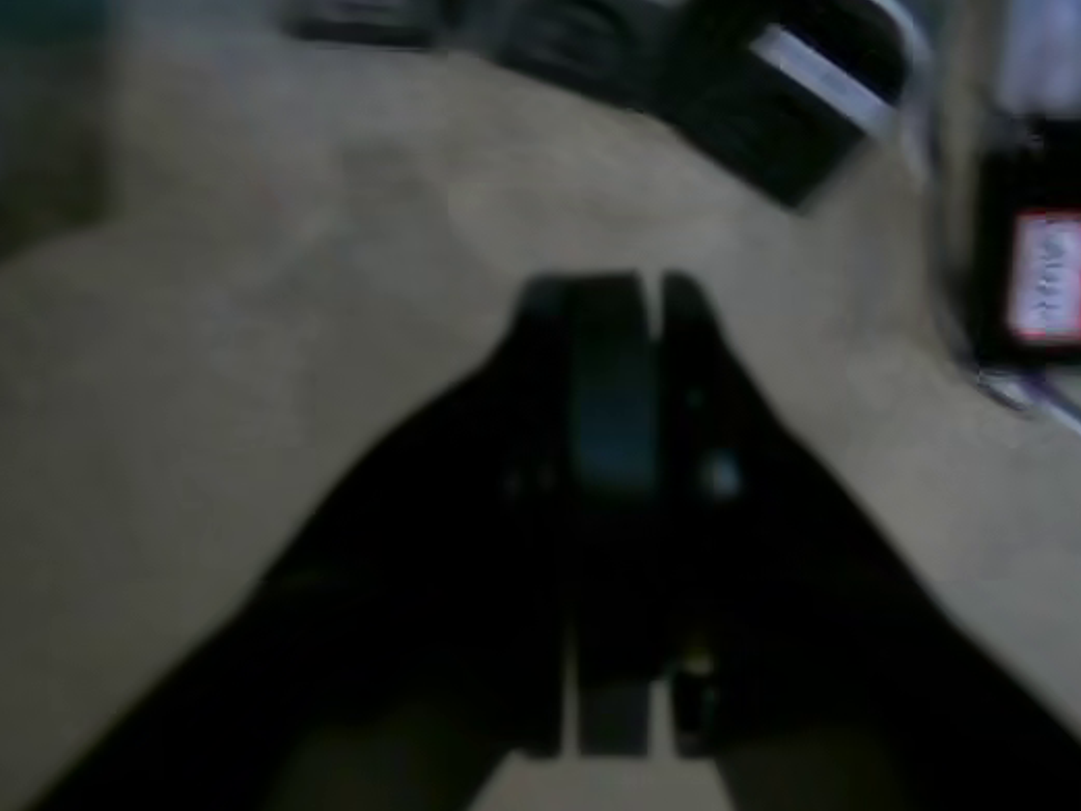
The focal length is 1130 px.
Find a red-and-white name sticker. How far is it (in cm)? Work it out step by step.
Position in the image: (1065, 291)
Edge pixels: (1060, 344), (1072, 210)
Size in pixels = sqrt((1072 - 1060)^2 + (344 - 210)^2) = 135 px
Real size: about 7.9 cm
Distance = focal length * real size / size in pixels = 1130 * 7.9 / 135 = 66.1 cm
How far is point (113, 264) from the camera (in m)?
0.693
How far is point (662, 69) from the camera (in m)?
0.572
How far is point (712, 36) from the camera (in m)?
0.563
